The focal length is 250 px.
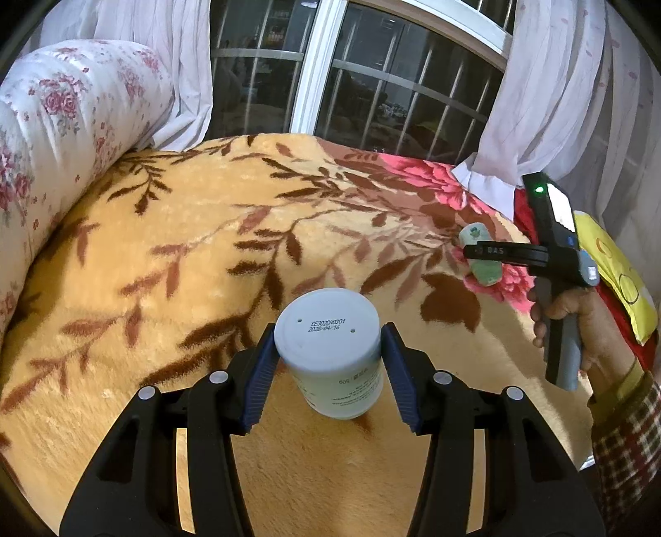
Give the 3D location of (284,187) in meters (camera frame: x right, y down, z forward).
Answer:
(-0.075, -0.124, 0.373)

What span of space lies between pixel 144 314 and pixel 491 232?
58.3 cm

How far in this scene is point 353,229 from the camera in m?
0.333

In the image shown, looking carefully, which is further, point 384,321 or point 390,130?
point 390,130

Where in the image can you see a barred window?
[372, 83]

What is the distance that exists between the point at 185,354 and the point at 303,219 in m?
0.215

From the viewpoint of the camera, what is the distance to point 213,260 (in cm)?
23.1

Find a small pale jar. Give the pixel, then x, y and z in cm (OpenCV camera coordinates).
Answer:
(331, 351), at (-0.1, 3.2, 9.6)

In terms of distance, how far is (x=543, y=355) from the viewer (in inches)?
9.25

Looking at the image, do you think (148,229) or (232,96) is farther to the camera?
(232,96)

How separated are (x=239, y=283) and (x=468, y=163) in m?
0.639

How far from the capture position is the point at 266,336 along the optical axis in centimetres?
10.4

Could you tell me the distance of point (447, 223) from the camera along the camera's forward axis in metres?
0.430

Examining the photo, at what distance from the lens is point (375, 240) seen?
326mm

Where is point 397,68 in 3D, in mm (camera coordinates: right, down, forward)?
(170, -527, 500)

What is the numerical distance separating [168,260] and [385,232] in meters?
0.275

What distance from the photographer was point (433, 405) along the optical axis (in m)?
0.064

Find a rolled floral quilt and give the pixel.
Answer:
(62, 124)

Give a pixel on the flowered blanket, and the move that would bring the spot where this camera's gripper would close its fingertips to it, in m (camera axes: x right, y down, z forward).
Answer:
[207,231], offset (-0.140, -0.076, 0.128)

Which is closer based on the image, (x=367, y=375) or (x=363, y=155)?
(x=367, y=375)

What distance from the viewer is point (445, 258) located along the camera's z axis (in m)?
0.341
